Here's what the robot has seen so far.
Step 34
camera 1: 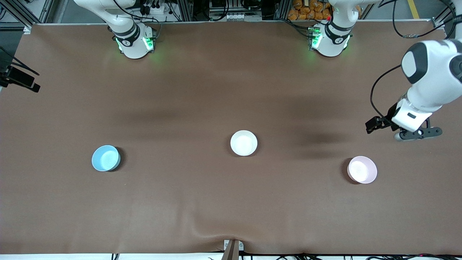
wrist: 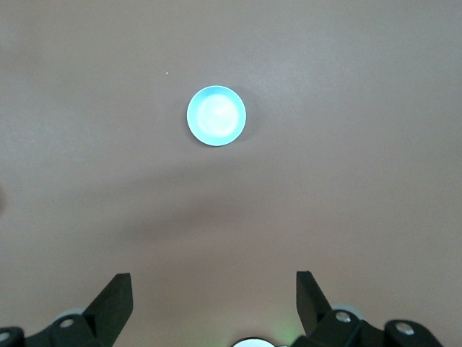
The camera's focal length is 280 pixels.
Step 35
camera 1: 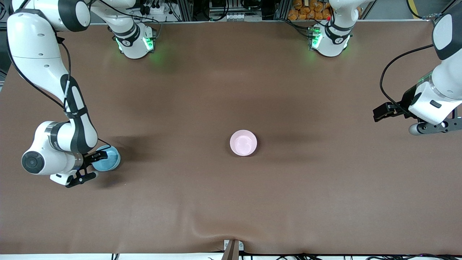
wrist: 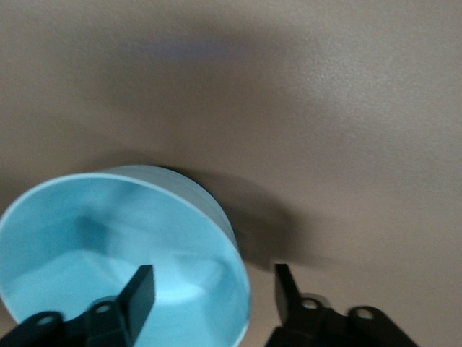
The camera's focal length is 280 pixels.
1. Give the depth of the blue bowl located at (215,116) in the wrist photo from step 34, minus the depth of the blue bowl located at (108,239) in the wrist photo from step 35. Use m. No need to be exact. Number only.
0.43
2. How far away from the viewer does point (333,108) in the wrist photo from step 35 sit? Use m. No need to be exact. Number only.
0.14
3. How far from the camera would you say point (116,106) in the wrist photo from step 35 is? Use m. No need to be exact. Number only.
0.14
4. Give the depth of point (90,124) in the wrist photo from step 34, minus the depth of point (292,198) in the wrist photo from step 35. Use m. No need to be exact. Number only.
0.46
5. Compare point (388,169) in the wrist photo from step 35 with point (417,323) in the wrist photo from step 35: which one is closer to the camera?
point (388,169) in the wrist photo from step 35
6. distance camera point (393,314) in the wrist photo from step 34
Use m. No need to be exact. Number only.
0.70
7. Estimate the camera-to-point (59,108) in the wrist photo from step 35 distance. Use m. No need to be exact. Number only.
0.15
